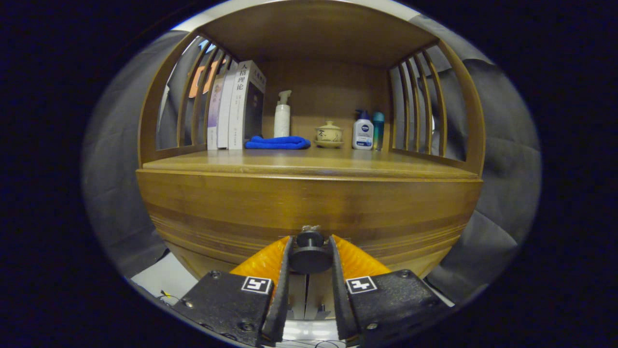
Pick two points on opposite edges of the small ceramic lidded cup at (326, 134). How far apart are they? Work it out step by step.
Physical size ≈ 6.7 cm
Endpoints: (316, 134), (342, 134)
Size in pixels = 342 - 316 = 26 px
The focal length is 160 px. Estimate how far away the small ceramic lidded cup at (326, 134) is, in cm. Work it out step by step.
Distance = focal length * physical size / size in pixels = 160 * 6.7 / 26 = 41.2 cm
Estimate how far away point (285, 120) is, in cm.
41.0
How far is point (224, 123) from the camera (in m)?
0.30
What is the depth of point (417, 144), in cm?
32.1
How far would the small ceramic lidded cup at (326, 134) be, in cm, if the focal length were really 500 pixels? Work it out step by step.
Distance = focal length * physical size / size in pixels = 500 * 6.7 / 26 = 128.8 cm
